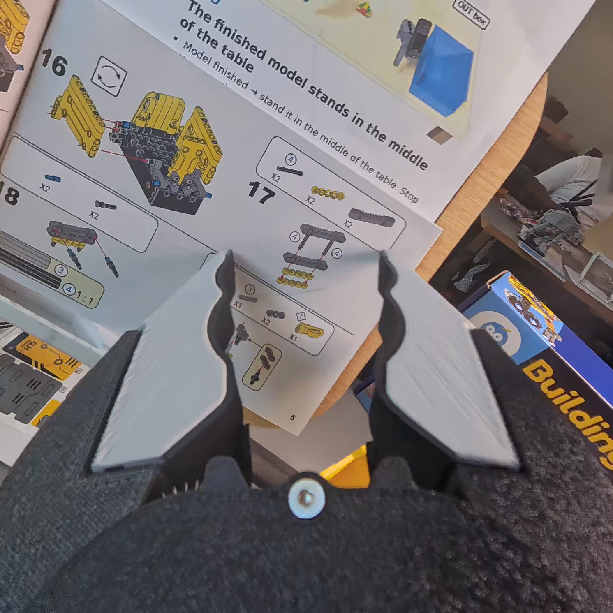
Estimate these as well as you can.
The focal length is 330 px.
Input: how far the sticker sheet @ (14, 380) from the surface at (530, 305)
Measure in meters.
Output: Approximately 0.433 metres.
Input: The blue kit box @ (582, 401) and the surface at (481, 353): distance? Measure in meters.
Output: About 0.243 metres apart.
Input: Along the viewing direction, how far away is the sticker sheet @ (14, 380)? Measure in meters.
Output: About 0.271 metres from the camera.
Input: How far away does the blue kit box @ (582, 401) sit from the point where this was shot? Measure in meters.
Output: Close to 0.252 metres.
